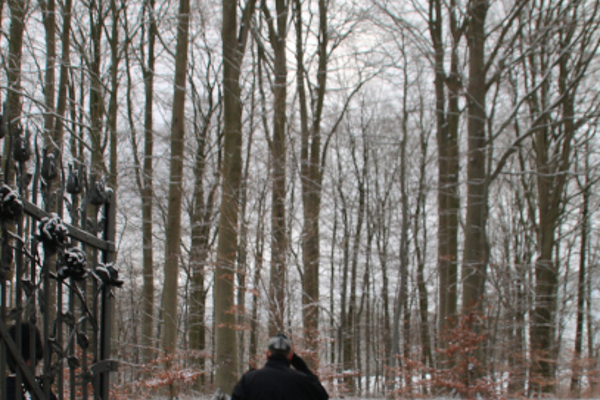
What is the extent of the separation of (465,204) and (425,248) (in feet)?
48.7

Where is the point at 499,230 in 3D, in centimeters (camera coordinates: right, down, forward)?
(883, 140, 4127)

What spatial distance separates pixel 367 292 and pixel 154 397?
1924 centimetres

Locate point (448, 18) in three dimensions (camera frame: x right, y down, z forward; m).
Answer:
(3.96, -4.79, 25.27)

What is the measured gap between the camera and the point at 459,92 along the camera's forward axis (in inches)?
940

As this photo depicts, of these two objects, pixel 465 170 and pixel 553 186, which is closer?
pixel 465 170

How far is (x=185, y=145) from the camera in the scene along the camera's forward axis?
1030 inches

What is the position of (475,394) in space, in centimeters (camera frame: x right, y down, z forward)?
(424, 471, 2215)

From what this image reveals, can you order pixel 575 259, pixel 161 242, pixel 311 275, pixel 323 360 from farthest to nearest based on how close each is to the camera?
pixel 575 259 > pixel 161 242 > pixel 311 275 > pixel 323 360

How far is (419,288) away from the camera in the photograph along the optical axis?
114 feet

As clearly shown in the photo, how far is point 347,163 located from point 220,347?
19198mm

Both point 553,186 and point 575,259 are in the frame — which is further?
point 575,259

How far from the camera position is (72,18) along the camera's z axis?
22.2m

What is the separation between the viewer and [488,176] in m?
23.3

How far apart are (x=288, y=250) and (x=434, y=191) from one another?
12982mm

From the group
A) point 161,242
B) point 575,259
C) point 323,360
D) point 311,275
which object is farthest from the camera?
point 575,259

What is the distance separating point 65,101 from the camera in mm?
22083

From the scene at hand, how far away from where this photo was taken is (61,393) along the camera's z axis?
5.12 m

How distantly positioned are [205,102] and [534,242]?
568 inches

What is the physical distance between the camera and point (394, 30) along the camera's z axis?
25161 millimetres

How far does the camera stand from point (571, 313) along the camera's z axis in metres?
40.5

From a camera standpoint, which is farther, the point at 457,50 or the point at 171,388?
the point at 457,50

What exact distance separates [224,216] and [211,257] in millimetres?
1004
